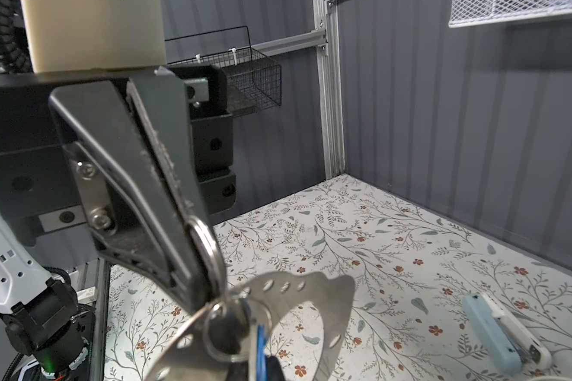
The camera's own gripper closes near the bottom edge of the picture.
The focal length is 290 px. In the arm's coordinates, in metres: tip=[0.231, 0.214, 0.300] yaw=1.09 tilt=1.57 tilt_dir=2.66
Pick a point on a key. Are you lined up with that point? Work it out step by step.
Key: pixel (260, 357)
Spot straight below the gripper: (254, 371)
Gap right in the picture ~ 0.003 m
Gap up in the picture ~ -0.004 m
Picture right, in the arm's axes = (cos(yaw), sin(yaw)) = (cos(1.09), sin(1.09)) = (0.462, 0.887)
Picture up, in the arm's axes = (-sin(yaw), cos(yaw)) = (-0.887, 0.462)
Move = gap right * picture right + gap up * picture up = 0.003 * (0.462, 0.887) + (-0.004) * (-0.887, 0.462) = (0.005, 0.001) m
Target = tip + move = (0.231, 0.214) + (0.005, 0.001) = (0.236, 0.215) m
Length of the move = sqrt(0.005**2 + 0.001**2) = 0.005 m
Lined up (within 0.02 m)? 0.005 < 0.02, so yes
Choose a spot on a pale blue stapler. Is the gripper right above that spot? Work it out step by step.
Pale blue stapler: pixel (500, 334)
Spot straight below the gripper: (254, 371)
Gap right in the picture ~ 0.272 m
Gap up in the picture ~ 0.192 m
Picture right, in the arm's axes = (cos(yaw), sin(yaw)) = (cos(1.09), sin(1.09)) = (0.462, 0.887)
Picture up, in the arm's axes = (-sin(yaw), cos(yaw)) = (-0.887, 0.462)
Move = gap right * picture right + gap up * picture up = 0.272 * (0.462, 0.887) + 0.192 * (-0.887, 0.462) = (-0.045, 0.330) m
Target = tip + move = (0.231, 0.214) + (-0.045, 0.330) = (0.186, 0.544) m
Length of the move = sqrt((-0.045)**2 + 0.330**2) = 0.333 m
Lined up (within 0.02 m)? 0.333 >= 0.02, so no
